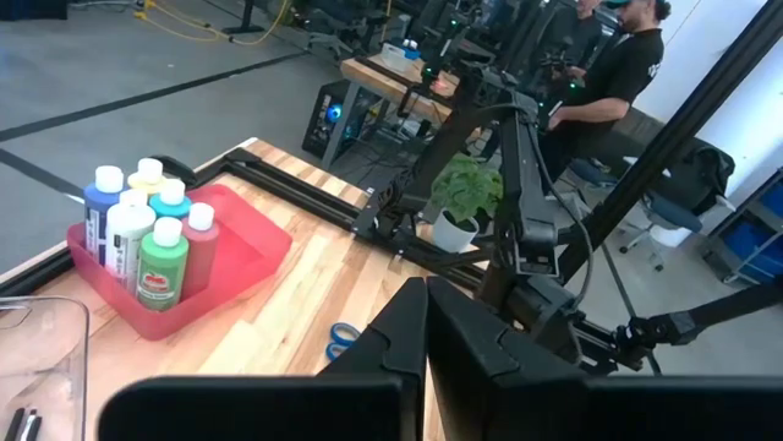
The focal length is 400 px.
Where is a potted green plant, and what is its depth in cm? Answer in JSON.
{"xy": [469, 184], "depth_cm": 83.2}
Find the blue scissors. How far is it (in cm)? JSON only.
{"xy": [344, 326], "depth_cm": 65.4}
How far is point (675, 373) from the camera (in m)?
2.584
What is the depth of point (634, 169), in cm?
71.1
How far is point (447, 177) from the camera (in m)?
0.844
